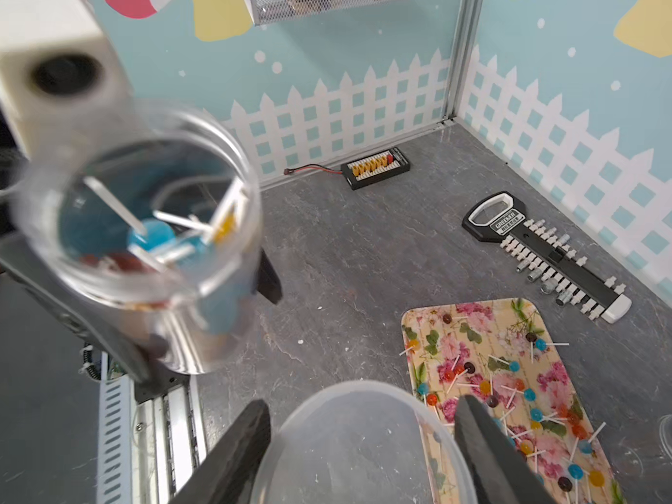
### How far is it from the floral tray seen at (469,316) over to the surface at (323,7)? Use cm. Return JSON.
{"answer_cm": 48.6}

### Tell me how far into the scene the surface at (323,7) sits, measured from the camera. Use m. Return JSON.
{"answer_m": 0.465}

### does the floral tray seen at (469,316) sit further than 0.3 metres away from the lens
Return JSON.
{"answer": true}

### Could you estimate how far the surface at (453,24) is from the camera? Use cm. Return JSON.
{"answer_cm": 71.8}

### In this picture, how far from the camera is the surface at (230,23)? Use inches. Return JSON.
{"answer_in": 22.1}

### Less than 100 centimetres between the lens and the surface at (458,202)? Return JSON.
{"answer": true}

